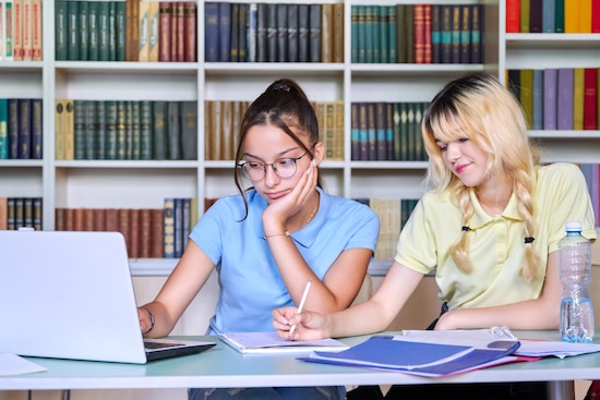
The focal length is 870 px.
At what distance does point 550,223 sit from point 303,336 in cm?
62

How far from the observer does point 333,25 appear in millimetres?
3480

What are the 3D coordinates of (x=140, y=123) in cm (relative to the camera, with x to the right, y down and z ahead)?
(-64, -31, 349)

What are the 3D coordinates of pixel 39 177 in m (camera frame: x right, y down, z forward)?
(-1.11, -0.10, 3.71)

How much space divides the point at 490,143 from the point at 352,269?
38cm

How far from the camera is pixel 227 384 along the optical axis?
3.81ft

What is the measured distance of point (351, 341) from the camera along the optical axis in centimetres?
148

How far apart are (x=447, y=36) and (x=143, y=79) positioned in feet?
4.21

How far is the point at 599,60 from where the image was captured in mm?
3735

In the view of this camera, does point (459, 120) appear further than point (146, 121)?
No

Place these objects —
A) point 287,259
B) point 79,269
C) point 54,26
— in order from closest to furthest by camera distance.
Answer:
point 79,269 → point 287,259 → point 54,26

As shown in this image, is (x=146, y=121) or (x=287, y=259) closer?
(x=287, y=259)

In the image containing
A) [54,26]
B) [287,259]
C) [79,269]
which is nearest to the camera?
[79,269]

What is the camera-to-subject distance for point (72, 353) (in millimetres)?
1287

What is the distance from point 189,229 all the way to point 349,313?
1.99m

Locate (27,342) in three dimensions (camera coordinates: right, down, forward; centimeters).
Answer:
(-41, 22, 131)

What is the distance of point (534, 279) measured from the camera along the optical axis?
176 cm

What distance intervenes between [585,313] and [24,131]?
257 centimetres

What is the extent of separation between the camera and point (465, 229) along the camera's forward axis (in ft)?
5.98

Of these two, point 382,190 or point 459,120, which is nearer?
point 459,120

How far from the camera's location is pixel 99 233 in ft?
3.92

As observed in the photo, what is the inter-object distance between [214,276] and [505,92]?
805 millimetres

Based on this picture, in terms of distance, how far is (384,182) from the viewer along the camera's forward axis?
12.3 ft
